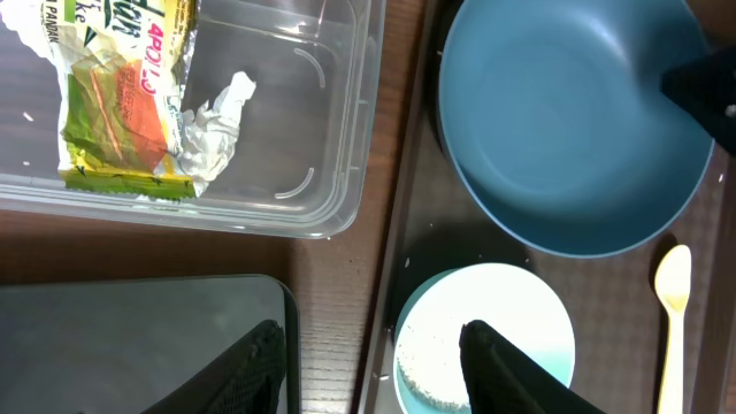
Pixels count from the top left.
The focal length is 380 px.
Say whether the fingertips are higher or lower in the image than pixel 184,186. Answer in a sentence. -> The fingertips are lower in the image.
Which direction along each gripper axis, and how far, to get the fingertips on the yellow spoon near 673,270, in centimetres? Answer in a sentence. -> Measured from the fingertips in gripper coordinates, the yellow spoon near 673,270 lies 24.4 cm to the right, 10.4 cm down and 17.5 cm forward.
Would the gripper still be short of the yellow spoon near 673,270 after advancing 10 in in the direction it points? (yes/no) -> no
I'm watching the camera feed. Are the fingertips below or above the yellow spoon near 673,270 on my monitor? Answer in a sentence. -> The fingertips appear below the yellow spoon near 673,270 in the picture.
